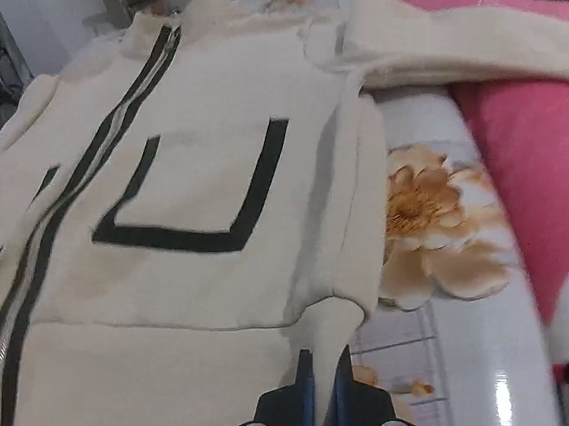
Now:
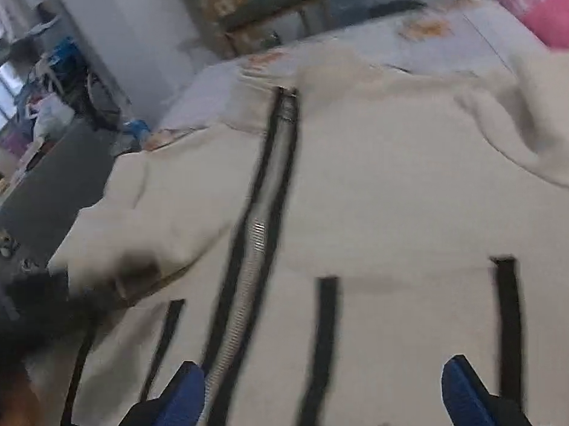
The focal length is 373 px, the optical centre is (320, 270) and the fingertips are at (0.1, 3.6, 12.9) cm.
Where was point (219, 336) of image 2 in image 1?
[73, 181]
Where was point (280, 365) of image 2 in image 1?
[106, 188]
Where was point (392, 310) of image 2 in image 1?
[190, 155]
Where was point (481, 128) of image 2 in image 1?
[301, 49]
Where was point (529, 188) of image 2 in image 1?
[317, 80]
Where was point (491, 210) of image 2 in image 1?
[285, 95]
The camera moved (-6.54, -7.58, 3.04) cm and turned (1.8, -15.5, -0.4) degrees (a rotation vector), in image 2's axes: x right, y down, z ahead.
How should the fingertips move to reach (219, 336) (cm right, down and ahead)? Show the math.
Same point in image 1: (73, 181)
Lens distortion: too large to triangulate
Depth by eye ≈ 24.6 cm
Right of the camera ≈ -6.9 cm
Down from the camera ≈ 4.6 cm
From the fingertips = (right, down, depth) - fingertips = (-6.9, 4.6, 24.6) - (0.1, 3.6, 12.9) = (-7.0, 1.0, 11.7) cm
Between the fingers? no
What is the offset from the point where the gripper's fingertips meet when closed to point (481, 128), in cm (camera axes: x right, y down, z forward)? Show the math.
Same point in image 1: (301, 49)
Lens distortion: too large to triangulate
Depth by eye ≈ 26.2 cm
Right of the camera ≈ 12.9 cm
Down from the camera ≈ -11.4 cm
From the fingertips = (right, down, depth) - fingertips = (12.9, -11.4, 26.2) - (0.1, 3.6, 12.9) = (12.8, -15.0, 13.3) cm
Between the fingers? no
